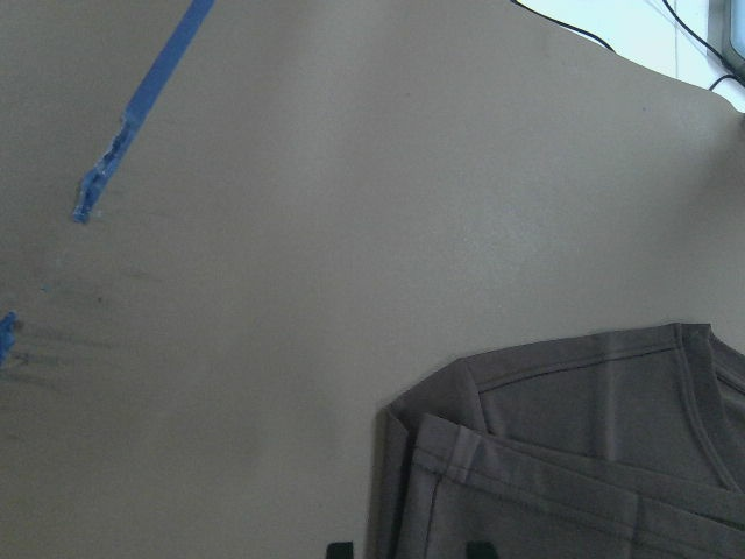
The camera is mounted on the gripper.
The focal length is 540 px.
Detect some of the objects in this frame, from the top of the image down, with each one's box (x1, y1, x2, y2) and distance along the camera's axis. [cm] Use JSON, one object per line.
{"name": "blue tape strip", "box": [73, 0, 214, 222], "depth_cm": 23.4}
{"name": "blue tape strip", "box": [0, 311, 17, 366], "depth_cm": 20.2}

